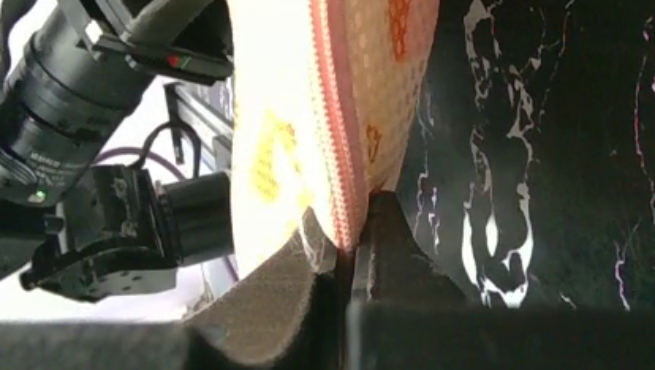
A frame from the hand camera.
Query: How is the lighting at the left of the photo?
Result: Very bright, overexposed
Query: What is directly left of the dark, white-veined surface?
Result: A pale patterned fabric item
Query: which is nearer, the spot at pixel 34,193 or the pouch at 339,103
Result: the pouch at 339,103
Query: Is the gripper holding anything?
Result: Yes, it is pinching a pale patterned fabric item with a pink strip along it.
